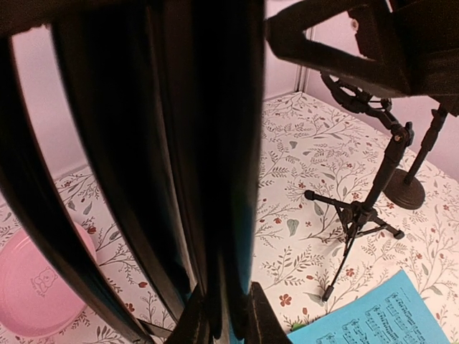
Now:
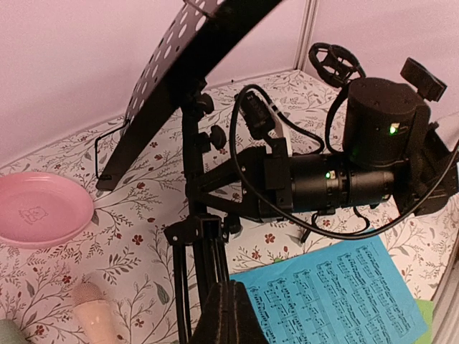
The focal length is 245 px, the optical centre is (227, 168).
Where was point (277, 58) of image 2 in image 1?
[277, 81]
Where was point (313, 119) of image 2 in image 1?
[323, 146]
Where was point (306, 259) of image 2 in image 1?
[330, 320]
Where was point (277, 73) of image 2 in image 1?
[278, 97]
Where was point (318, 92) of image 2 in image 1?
[324, 114]
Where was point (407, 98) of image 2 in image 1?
moved
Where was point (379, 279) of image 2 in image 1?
[413, 330]
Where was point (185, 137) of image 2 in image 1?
moved
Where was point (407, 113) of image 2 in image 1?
moved
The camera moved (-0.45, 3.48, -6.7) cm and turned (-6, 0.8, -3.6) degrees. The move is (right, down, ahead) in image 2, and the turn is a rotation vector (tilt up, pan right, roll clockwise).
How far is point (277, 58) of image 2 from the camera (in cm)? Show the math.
Match in image 1: (277, 81)
Lens distortion: too large to triangulate
Estimated depth: about 77.1 cm
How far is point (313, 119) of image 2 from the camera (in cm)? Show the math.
Match in image 1: (323, 146)
Lens distortion: too large to triangulate
Estimated depth: about 59.0 cm
